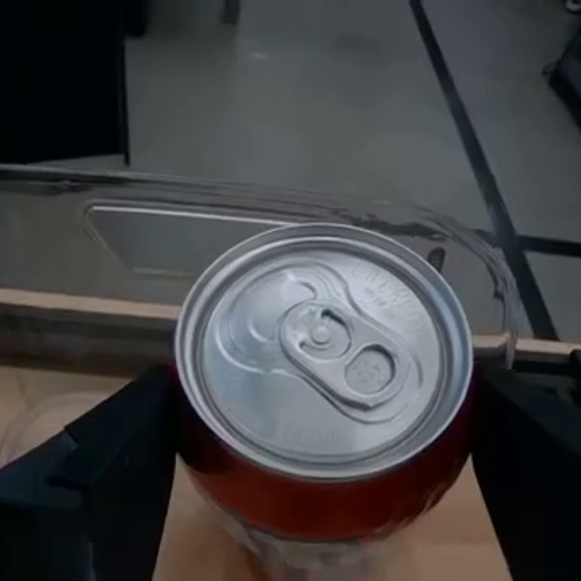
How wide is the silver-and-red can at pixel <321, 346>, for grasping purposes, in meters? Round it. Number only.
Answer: 0.05
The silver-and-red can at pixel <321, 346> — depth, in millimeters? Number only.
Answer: 93
